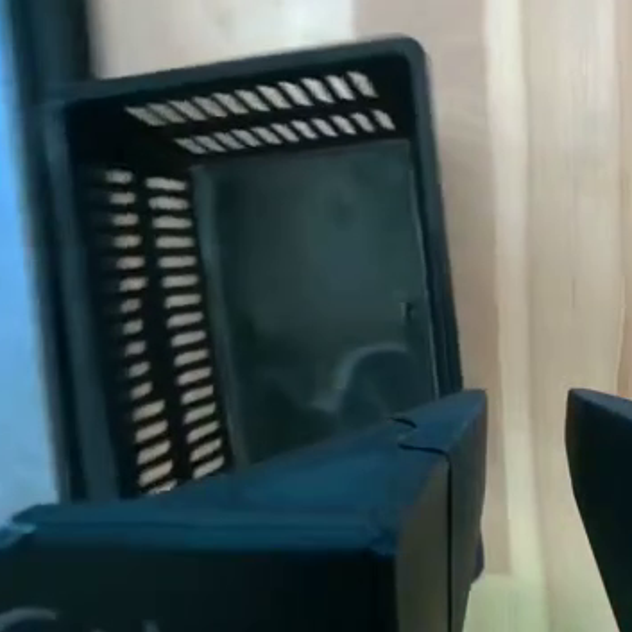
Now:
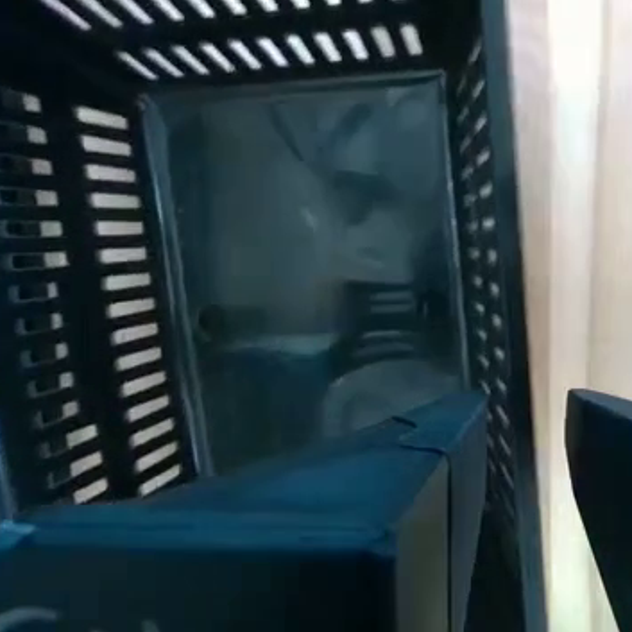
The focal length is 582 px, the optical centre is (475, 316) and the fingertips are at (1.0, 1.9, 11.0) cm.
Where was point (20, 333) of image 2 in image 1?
[114, 334]
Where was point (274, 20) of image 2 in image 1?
[286, 113]
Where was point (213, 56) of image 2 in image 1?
[245, 137]
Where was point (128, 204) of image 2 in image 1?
[184, 244]
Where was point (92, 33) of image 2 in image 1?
[161, 128]
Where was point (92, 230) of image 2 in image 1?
[160, 263]
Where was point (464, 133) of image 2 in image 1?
[425, 184]
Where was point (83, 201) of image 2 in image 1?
[154, 243]
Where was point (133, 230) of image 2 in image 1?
[188, 262]
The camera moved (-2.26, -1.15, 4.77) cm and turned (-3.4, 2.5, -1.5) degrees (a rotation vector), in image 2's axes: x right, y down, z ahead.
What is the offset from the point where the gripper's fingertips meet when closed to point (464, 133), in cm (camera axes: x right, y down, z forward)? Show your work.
In image 1: (425, 184)
Lens distortion: small
Without the rotation = (425, 184) rotated by (3.4, -2.5, 1.5) degrees = (402, 145)
Disparity in x = 402 - 464 = -62 px
Pixels from centre = 402 - 475 = -73 px
Depth = (focal length · move right - pixels from centre · move ahead) / disparity = (582 · (-2.26) - (-73) · 4.77) / (-62) = (-1315.32 - (-348.21)) / (-62) = -967.11 / (-62) = 15.6 cm
Right of the camera = (x - centre x) · depth / focal length = (464 - 475) · 15.6 / 582 = -0.3 cm
Down from the camera = (y - centre y) · depth / focal length = (133 - 316) · 15.6 / 582 = -4.9 cm
From the fingertips = (right, down, depth) - fingertips = (-0.3, -4.9, 15.6) - (1.0, 1.9, 11.0) = (-1.3, -6.8, 4.6) cm
Between the fingers? no
